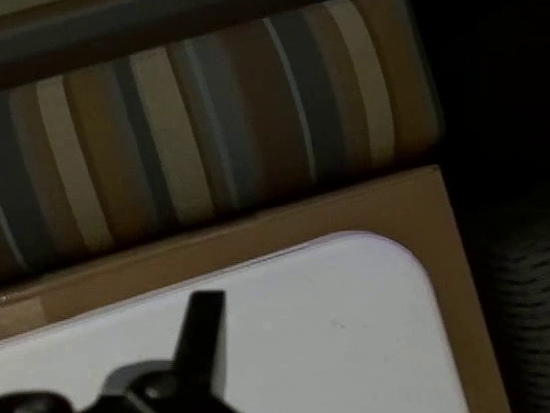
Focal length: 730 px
Pixel (126, 397) is at a depth of 11.3cm.
As for pixel (355, 298) and pixel (375, 58), the farther away is pixel (375, 58).
Along the camera's viewing axis, pixel (183, 226) is 51.1cm out.
The photo places pixel (521, 381) at a depth of 53.0cm.
